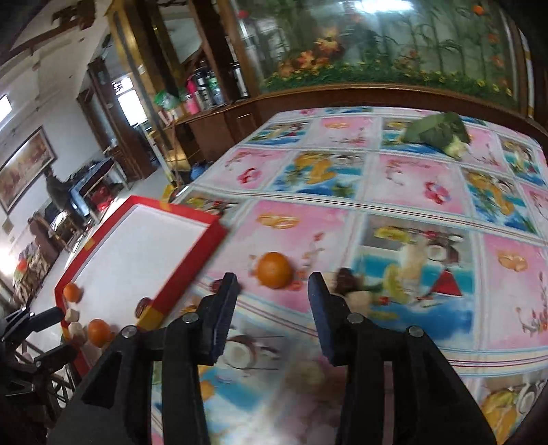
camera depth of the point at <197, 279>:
0.219 m
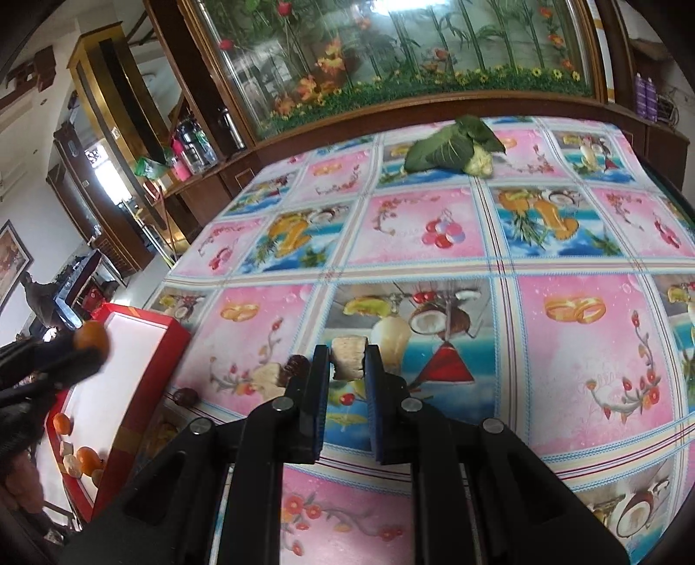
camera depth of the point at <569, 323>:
0.129 m
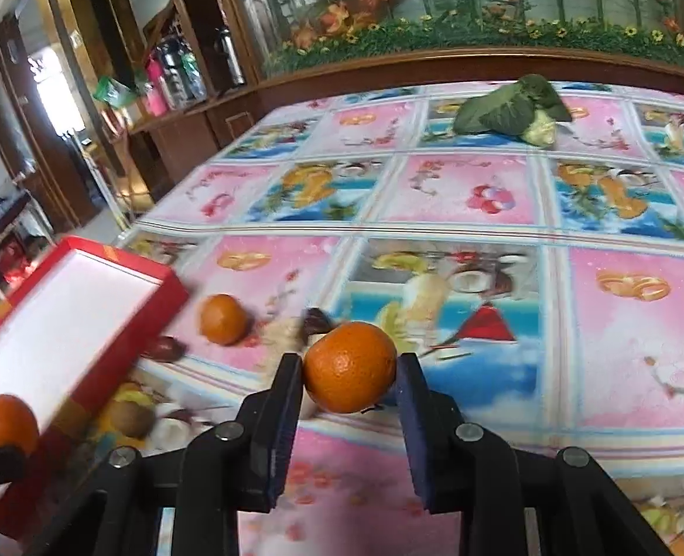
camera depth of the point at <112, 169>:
1.893 m
